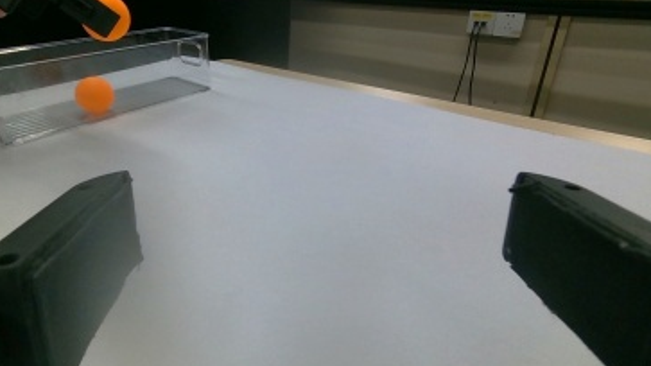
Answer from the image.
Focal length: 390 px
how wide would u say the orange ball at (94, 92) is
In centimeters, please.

3.7 cm

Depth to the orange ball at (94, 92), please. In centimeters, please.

40.4 cm

